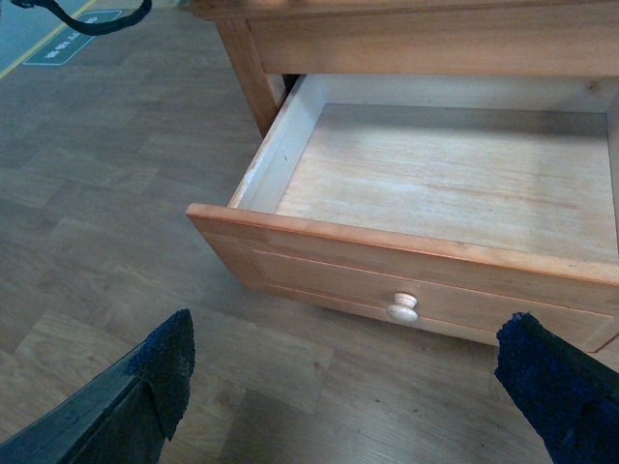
How far should the hand move laterally to line up with the drawer at (456, 188)? Tell me briefly.
=> Maybe 14.9 centimetres right.
How far should the hand move laterally to line up with the knob? Tell me briefly.
=> Maybe 6.3 centimetres right.
At what distance from the camera does the drawer at (456, 188) appear? Tell me briefly.
=> About 41.3 centimetres.
Along the approach direction, how far must the gripper still advance to reach the knob? Tell me briefly.
=> The knob: 15.9 centimetres.
